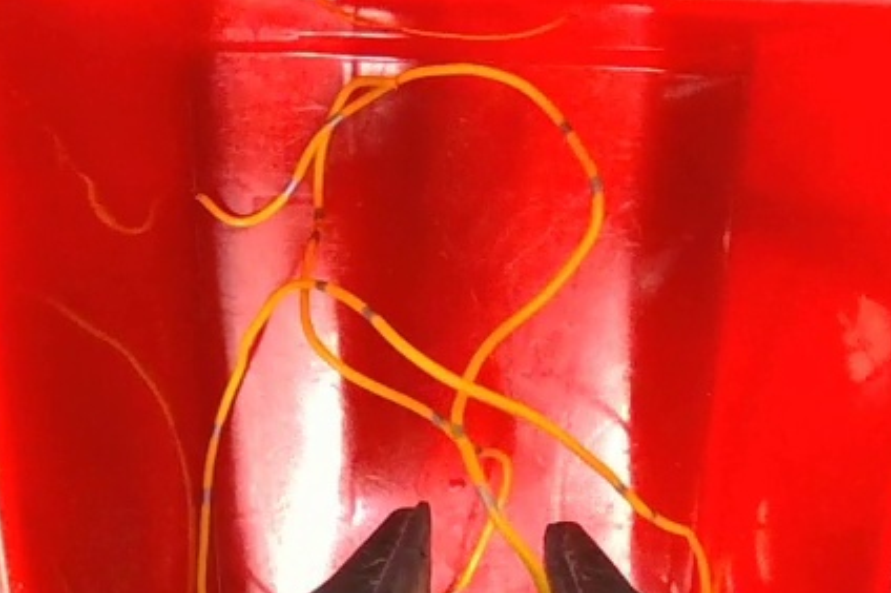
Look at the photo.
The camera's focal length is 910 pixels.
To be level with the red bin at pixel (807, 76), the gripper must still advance 4 centimeters.
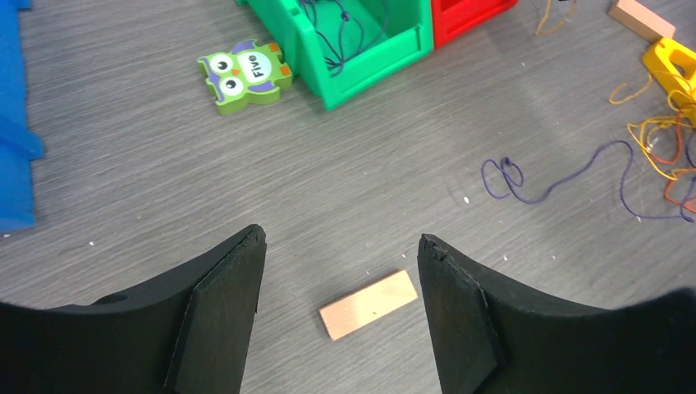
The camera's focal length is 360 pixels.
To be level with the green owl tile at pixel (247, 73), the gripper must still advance 19 centimeters.
